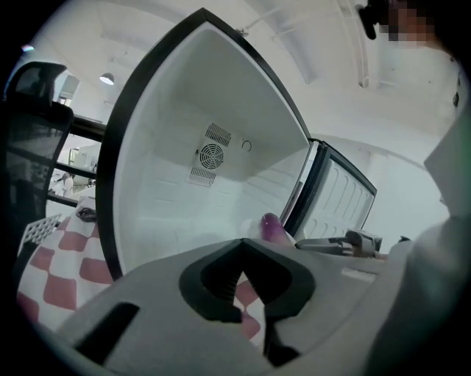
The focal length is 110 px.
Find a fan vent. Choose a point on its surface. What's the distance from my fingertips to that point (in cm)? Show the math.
Where the fingertips would meet: at (245, 238), depth ≈ 11.0 cm
Fan vent: at (211, 156), depth ≈ 35.4 cm
Ahead = object depth - fingertip depth = 35.4 - 11.0 = 24.4 cm
Right of the fingertips ≈ -9.4 cm
Down from the fingertips ≈ -15.6 cm
Distance = √(ahead² + right² + down²) = √(24.4² + (-9.4)² + (-15.6)²) = 30.4 cm
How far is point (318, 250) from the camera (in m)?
0.159
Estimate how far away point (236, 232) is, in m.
0.454
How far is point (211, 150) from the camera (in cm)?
34.9
